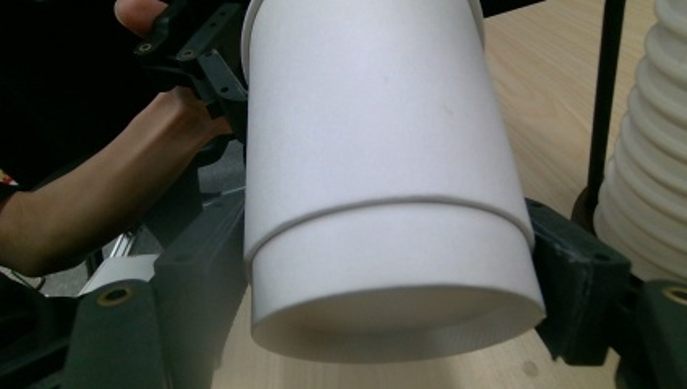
whats closer to the camera the point at <362, 25> or the point at <585, 114> -> the point at <362, 25>
whats closer to the camera the point at <420, 182> or the point at <39, 111> -> the point at <420, 182>
How far off is the point at <339, 25> from whoever took this picture in millimetres? -> 68 millimeters
The point at <211, 276> or the point at <529, 94>: which one is farther away from the camera? -> the point at <529, 94>
How much distance lies between the point at <211, 276> and the point at <529, 94>, point to point in millimetres? -> 312 millimeters
